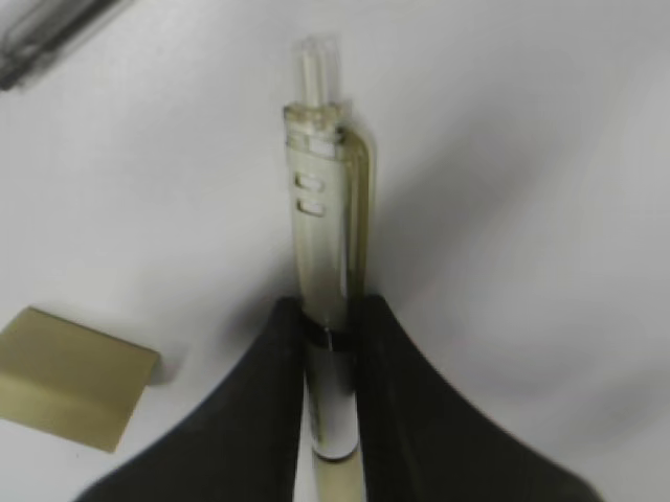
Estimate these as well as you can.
The distance between the lens and the point at x=492, y=17 is 8.9 centimetres.
The distance of the point at x=594, y=384 from the point at x=543, y=409 is about 1.4 centimetres.
The camera is separated from the point at x=594, y=384 by 12.6 centimetres.
Of the point at x=321, y=470 and the point at x=254, y=456, the one in front from the camera's view is the point at x=254, y=456.
